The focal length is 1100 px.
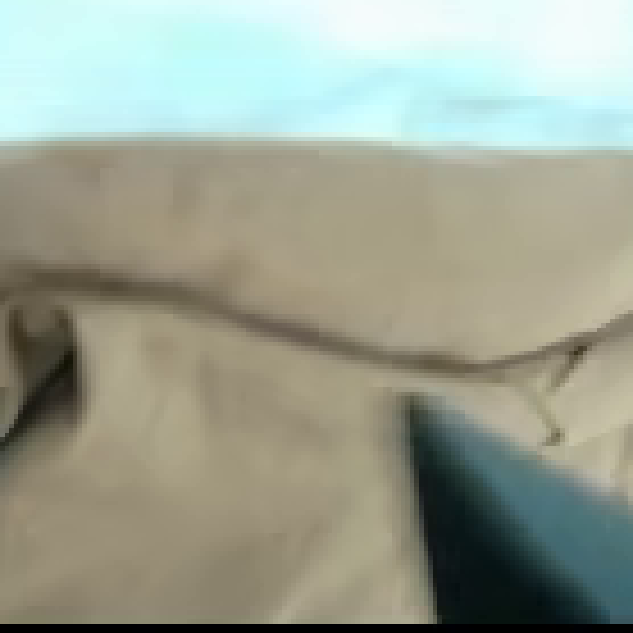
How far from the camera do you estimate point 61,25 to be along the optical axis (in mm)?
203

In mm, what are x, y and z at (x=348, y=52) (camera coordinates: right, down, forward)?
(8, -62, 255)

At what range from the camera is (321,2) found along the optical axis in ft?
0.805

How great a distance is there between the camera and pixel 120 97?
217 mm

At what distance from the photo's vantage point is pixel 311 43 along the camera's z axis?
0.246 meters

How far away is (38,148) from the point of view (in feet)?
0.686

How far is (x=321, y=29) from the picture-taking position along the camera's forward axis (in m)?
0.248

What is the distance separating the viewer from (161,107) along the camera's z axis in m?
0.225

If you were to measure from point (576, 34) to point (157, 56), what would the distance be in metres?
0.140

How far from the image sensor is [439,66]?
0.277 meters

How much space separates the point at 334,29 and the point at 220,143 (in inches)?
1.56

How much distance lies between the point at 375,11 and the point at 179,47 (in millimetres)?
55

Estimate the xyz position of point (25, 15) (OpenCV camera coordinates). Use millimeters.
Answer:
(-54, -56, 197)

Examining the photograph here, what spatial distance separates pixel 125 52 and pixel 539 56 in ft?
0.437

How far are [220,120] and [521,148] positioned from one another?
108 millimetres

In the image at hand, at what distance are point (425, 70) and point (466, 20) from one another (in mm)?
18

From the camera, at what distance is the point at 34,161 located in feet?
0.688

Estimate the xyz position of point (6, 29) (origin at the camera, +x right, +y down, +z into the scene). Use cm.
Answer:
(-5.7, -5.3, 19.5)
